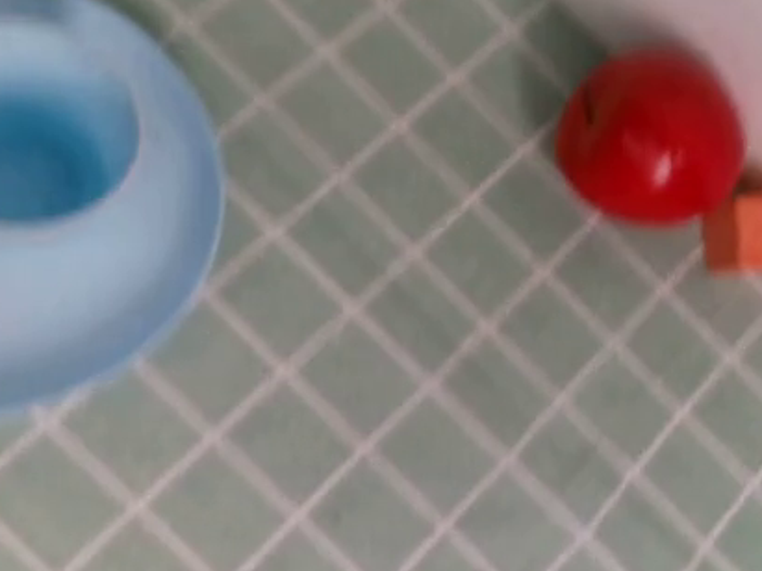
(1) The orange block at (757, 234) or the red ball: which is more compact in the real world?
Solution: The orange block
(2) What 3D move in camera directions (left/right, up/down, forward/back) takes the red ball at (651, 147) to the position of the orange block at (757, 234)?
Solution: Right 5.8 cm / down 3.8 cm / forward 4.6 cm
